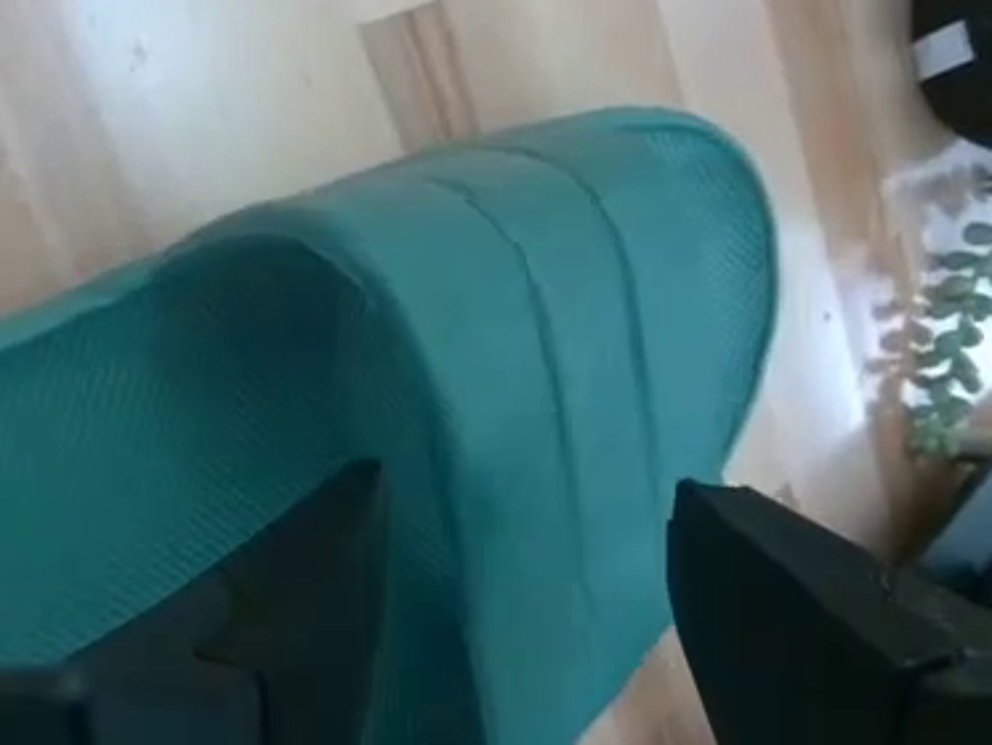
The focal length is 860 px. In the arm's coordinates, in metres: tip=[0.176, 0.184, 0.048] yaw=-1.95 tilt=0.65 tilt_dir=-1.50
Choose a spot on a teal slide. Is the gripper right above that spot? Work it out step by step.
Teal slide: at (480, 320)
Where the gripper would land: (522, 487)
Offset right in the picture ≈ -0.005 m
Offset up in the picture ≈ 0.022 m
Picture right, in the arm's axes = (cos(yaw), sin(yaw)) = (cos(-1.95), sin(-1.95)) = (-0.370, -0.929)
Picture up, in the arm's axes = (-sin(yaw), cos(yaw)) = (0.929, -0.370)
Move = offset right × picture right + offset up × picture up = -0.005 × (-0.370, -0.929) + 0.022 × (0.929, -0.370) = (0.022, -0.003) m
Target = tip + move = (0.176, 0.184) + (0.022, -0.003) = (0.198, 0.181) m
Distance to move = √(0.022² + (-0.003)²) = 0.022 m
Lined up (within 0.02 m)? 0.022 ≥ 0.02, so no
